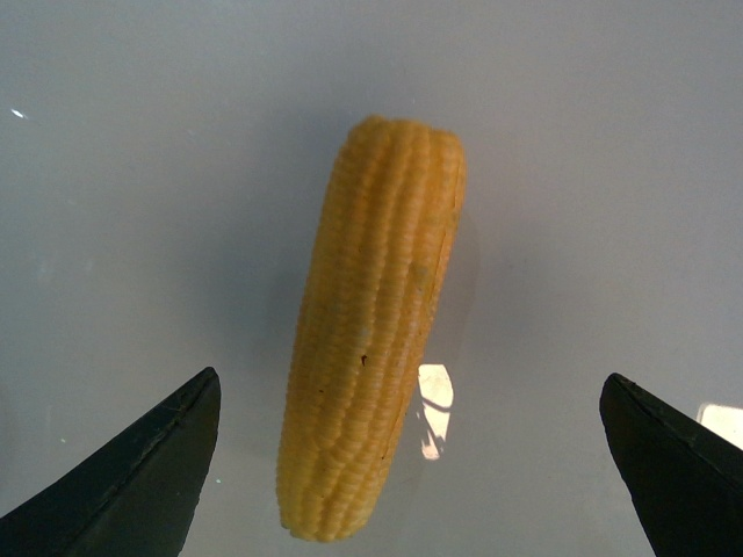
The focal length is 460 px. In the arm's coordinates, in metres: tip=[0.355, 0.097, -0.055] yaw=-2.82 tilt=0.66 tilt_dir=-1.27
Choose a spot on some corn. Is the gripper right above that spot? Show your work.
Corn: at (396, 188)
Spot straight below the gripper: (391, 374)
Gap right in the image ≈ 0.000 m
Gap up in the image ≈ 0.060 m
Image right, in the arm's axes = (cos(yaw), sin(yaw)) = (cos(-2.82), sin(-2.82)) = (-0.949, -0.316)
Image up, in the arm's axes = (-sin(yaw), cos(yaw)) = (0.316, -0.949)
Move = gap right × image right + gap up × image up = 0.000 × (-0.949, -0.316) + 0.060 × (0.316, -0.949) = (0.019, -0.057) m
Goal = tip + move = (0.355, 0.097) + (0.019, -0.057) = (0.374, 0.040) m
Distance to move = √(0.019² + (-0.057)²) = 0.060 m
Lined up (within 0.02 m)? 0.060 ≥ 0.02, so no
